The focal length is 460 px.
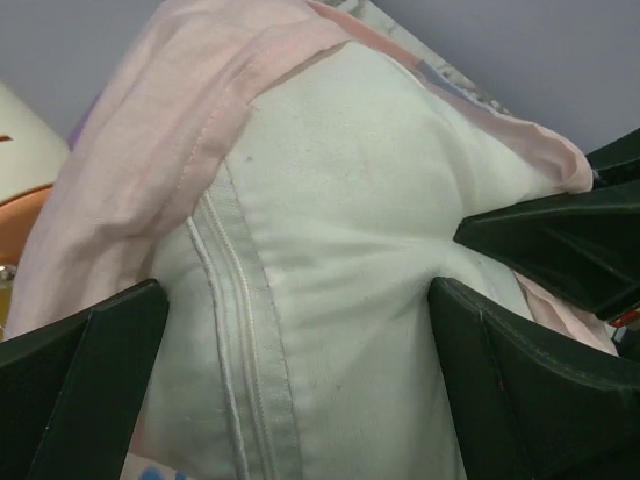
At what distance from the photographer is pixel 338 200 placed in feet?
0.473

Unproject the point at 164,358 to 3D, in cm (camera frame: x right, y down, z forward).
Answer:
(-4.7, 3.5, 13.6)

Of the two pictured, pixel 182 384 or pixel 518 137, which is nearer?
pixel 182 384

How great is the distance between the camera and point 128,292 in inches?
4.97

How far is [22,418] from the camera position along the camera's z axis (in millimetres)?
77

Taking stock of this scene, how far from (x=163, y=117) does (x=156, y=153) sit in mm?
13

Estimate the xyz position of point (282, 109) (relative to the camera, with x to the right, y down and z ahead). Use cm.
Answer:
(-1.2, -4.3, 14.9)

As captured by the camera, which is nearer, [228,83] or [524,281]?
[228,83]

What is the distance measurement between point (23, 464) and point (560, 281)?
0.202m

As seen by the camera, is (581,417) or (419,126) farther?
(419,126)

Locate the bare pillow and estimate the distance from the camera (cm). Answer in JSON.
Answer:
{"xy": [350, 237], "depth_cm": 14.3}

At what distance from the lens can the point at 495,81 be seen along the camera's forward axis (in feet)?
2.742

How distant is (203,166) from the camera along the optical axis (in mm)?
137

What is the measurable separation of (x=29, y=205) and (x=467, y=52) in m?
0.777

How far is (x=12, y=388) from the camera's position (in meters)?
0.075

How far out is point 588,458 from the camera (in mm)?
66

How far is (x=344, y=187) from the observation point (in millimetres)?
145
